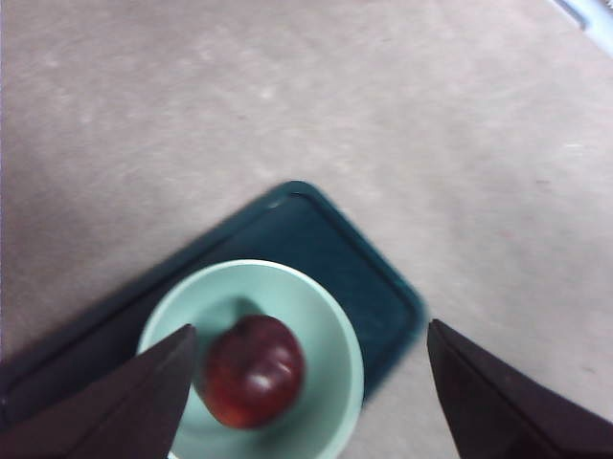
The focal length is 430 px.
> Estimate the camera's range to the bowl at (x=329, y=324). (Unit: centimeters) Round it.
The depth of the bowl at (x=329, y=324) is 28 centimeters.
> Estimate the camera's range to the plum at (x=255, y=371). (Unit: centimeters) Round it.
The depth of the plum at (x=255, y=371) is 25 centimeters.
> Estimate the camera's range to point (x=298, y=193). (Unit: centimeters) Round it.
The depth of point (x=298, y=193) is 36 centimeters.
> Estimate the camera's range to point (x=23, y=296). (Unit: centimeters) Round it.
The depth of point (x=23, y=296) is 27 centimeters.
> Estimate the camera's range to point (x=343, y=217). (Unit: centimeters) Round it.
The depth of point (x=343, y=217) is 36 centimeters.
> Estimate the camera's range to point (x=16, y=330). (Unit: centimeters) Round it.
The depth of point (x=16, y=330) is 26 centimeters.
